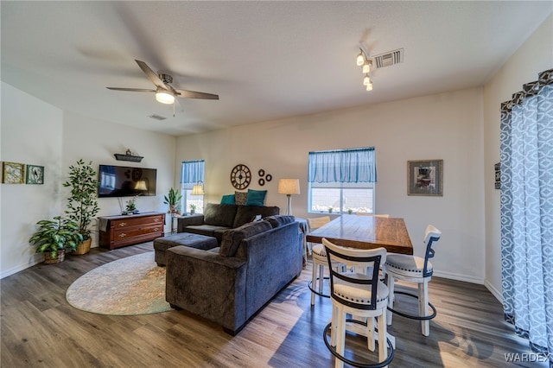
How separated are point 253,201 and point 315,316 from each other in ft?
9.83

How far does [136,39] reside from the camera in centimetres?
219

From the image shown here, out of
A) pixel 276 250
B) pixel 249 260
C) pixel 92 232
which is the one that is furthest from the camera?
pixel 92 232

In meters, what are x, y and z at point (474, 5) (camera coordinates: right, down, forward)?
(1.70, -1.53, 1.76)

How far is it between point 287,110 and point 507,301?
4094 millimetres

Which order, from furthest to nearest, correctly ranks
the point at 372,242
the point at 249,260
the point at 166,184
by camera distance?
the point at 166,184, the point at 249,260, the point at 372,242

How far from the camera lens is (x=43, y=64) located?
8.57 feet

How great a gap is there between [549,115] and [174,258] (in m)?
3.67

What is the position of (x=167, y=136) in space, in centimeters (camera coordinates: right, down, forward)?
(-336, -145, 629)

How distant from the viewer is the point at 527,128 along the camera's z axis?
186cm

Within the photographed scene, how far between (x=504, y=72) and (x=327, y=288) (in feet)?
11.8

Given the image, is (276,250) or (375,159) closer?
(276,250)

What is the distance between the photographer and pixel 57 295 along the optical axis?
8.55ft

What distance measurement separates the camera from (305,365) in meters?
1.64

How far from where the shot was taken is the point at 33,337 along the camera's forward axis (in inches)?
75.2

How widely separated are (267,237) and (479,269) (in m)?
3.31

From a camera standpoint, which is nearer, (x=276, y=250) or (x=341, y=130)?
(x=276, y=250)

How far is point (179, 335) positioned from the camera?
77.1 inches

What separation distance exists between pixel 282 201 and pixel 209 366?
11.2 ft

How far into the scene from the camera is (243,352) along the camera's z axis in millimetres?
1764

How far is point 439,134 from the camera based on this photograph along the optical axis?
337 cm

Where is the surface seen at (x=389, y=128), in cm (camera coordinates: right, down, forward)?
(206, -102, 374)

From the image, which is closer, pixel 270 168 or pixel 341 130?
pixel 341 130
